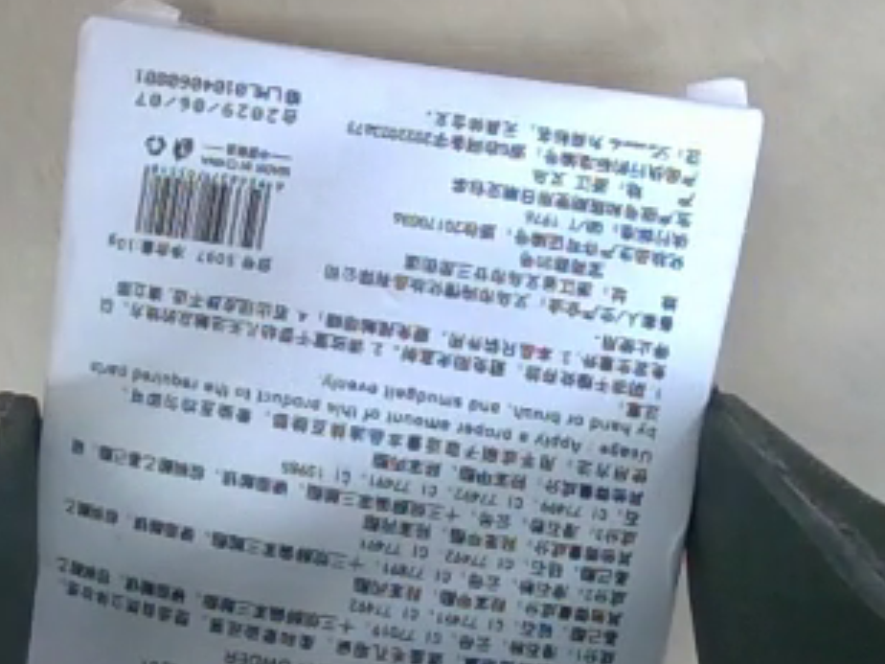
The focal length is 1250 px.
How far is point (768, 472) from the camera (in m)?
0.115
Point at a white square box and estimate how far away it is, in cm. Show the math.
Position in the image: (409, 363)
Endpoints: (50, 352), (699, 441)
Apparent size = sqrt((699 - 50)^2 + (441 - 352)^2) = 655 px
Physical size: about 7.2 cm
Distance from the camera = focal length * physical size / apparent size = 1250 * 7.2 / 655 = 13.7 cm
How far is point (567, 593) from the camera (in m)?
0.137
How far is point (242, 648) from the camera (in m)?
0.139
